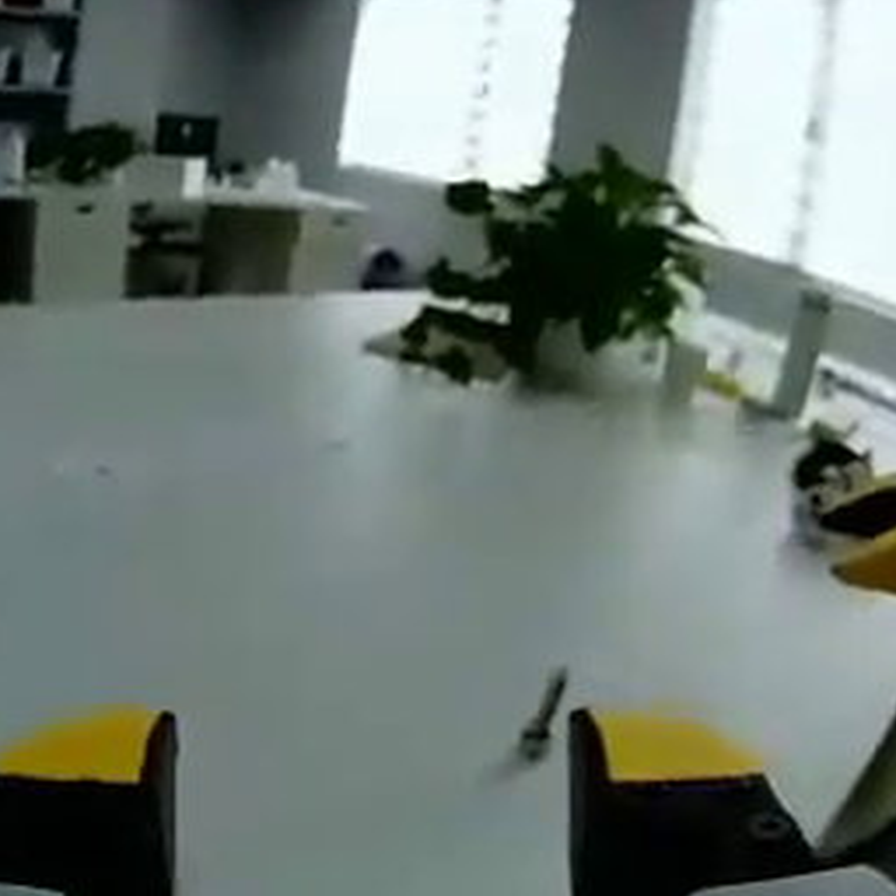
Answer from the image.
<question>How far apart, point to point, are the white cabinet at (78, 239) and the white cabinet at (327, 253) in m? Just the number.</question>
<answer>1.088</answer>
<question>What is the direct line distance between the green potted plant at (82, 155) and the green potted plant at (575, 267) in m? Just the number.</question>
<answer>2.813</answer>
